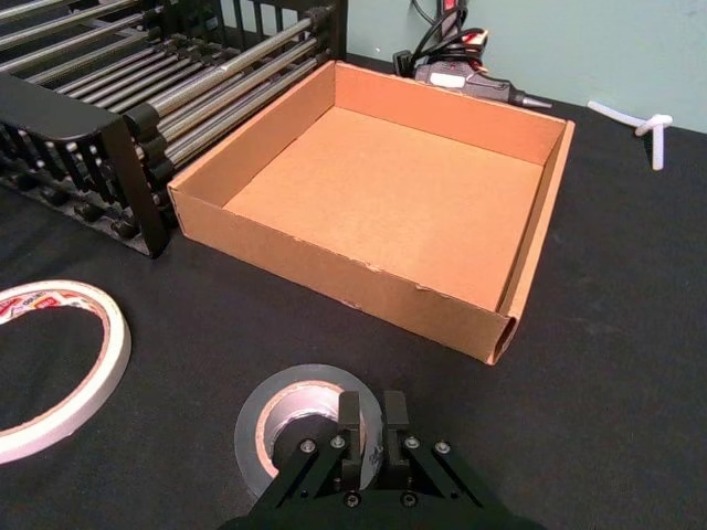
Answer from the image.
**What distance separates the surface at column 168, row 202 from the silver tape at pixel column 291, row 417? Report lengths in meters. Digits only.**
0.151

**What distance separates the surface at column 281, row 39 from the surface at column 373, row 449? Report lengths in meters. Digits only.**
0.274

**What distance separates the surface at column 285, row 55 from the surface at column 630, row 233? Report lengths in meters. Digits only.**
0.271

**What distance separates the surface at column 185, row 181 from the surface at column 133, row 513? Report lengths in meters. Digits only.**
0.168

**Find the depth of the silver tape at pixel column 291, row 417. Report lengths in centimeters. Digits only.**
18.8

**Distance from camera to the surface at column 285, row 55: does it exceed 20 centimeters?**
Yes.

